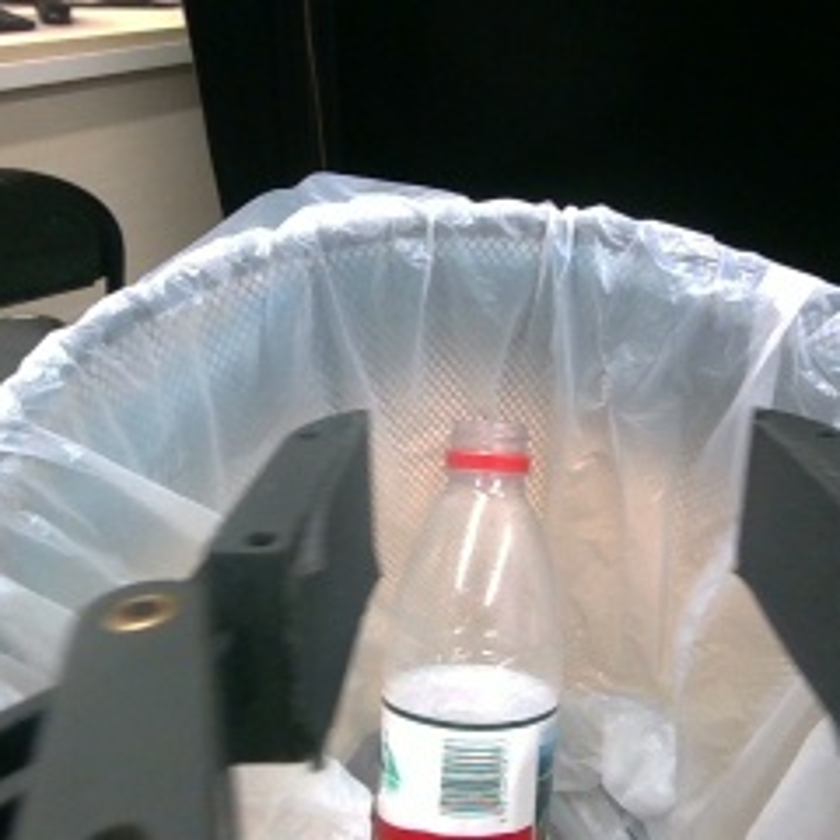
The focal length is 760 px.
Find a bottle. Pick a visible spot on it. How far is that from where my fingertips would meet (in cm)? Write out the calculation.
Where the fingertips would meet: at (551, 470), depth ≈ 11.4 cm
Bottle: at (474, 645), depth ≈ 26.0 cm
Forward = object depth − fingertip depth = 26.0 − 11.4 = 14.6 cm
Right of the fingertips ≈ -1.4 cm
Down from the fingertips ≈ 7.0 cm
Straight-line distance = √(forward² + right² + down²) = √(14.6² + (-1.4)² + 7.0²) = 16.3 cm
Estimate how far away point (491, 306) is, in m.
0.266
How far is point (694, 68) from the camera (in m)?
1.131
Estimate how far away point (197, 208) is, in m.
1.800
